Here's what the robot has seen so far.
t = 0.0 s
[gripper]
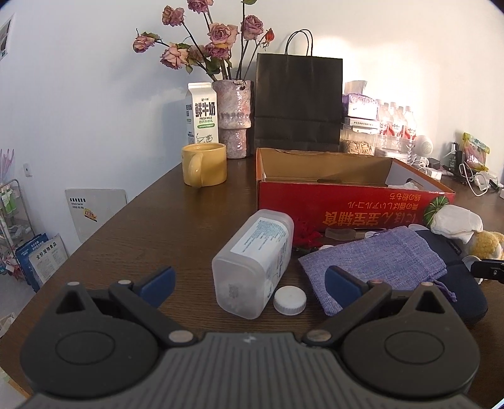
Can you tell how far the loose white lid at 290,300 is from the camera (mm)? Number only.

191

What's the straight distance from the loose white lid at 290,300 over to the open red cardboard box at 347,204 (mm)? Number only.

155

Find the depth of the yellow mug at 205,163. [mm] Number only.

448

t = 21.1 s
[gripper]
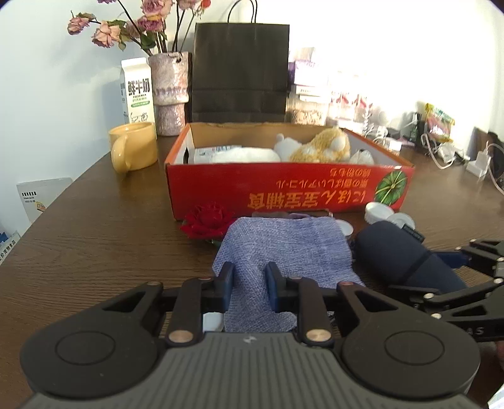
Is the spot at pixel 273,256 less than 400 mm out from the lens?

yes

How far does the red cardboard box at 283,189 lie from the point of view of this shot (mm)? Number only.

258

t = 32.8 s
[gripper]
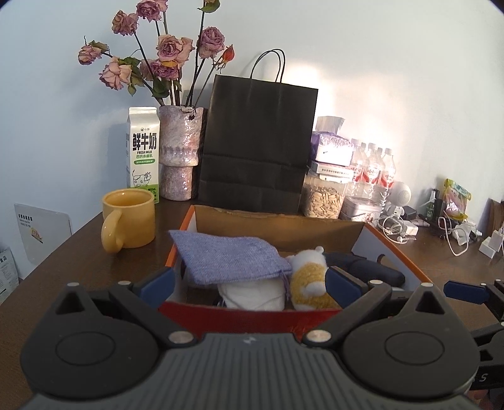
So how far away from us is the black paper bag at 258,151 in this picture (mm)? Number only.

546

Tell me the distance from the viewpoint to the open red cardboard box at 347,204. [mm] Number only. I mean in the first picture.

285

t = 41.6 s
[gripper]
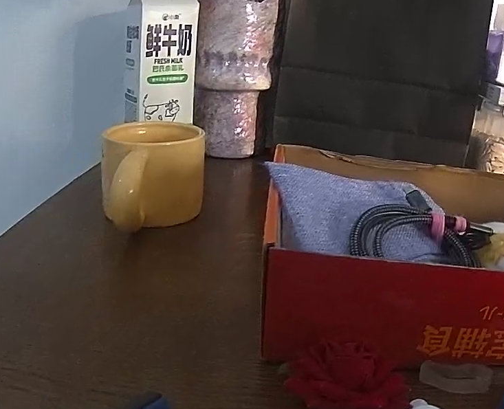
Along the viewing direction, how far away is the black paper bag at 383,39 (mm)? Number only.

603

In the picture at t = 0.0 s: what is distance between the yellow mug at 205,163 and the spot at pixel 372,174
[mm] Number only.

376

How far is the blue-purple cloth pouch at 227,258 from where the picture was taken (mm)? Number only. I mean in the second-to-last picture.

260

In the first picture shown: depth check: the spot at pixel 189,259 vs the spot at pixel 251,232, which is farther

spot at pixel 189,259

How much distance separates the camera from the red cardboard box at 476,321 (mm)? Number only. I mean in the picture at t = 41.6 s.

253

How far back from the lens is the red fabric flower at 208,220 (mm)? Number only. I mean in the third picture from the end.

219

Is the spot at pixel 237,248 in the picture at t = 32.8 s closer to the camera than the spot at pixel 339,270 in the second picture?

no

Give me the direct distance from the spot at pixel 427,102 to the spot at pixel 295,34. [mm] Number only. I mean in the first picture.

550

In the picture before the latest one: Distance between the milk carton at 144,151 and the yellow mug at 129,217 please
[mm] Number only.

215

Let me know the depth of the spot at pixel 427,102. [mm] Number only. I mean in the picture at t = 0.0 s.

627

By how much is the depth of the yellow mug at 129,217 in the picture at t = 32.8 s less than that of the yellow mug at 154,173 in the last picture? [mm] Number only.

94

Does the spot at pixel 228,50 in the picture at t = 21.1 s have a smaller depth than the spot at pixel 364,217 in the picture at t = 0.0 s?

no

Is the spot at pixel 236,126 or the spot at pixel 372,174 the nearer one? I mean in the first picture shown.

spot at pixel 372,174

